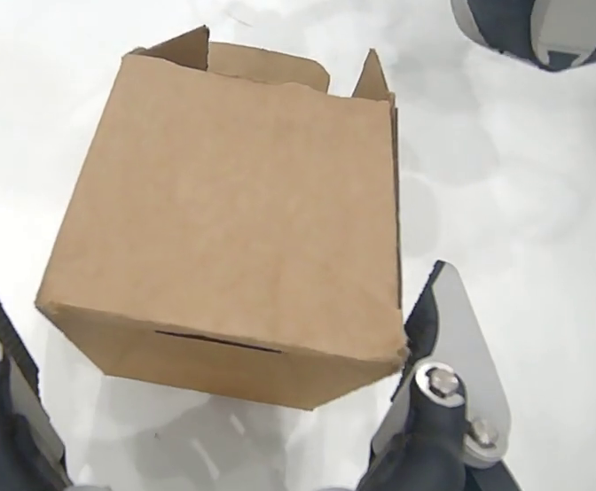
What's the depth of pixel x=230, y=175 in this frame?
A. 22 cm
B. 104 cm
C. 48 cm
D. 10 cm
Answer:
D.
Find the depth of pixel x=465, y=67.
A. 28 cm
B. 43 cm
Answer:
A.
What's the depth to pixel x=206, y=267?
A. 6 cm
B. 4 cm
C. 9 cm
Answer:
C.
In this image, which is closer: pixel x=231, y=473 or pixel x=176, y=253?
A. pixel x=176, y=253
B. pixel x=231, y=473
Answer:
A.
Let me know the depth of pixel x=505, y=406.
A. 20 cm
B. 4 cm
C. 9 cm
Answer:
C.
How far away from the viewer does pixel x=309, y=33 sit?
A. 6 cm
B. 54 cm
C. 27 cm
D. 13 cm
Answer:
C.
Can you measure pixel x=206, y=267 to pixel x=309, y=33?
A. 23 cm
B. 48 cm
Answer:
A.
dist pixel x=505, y=406 to pixel x=176, y=253?
A. 7 cm
B. 16 cm
Answer:
A.
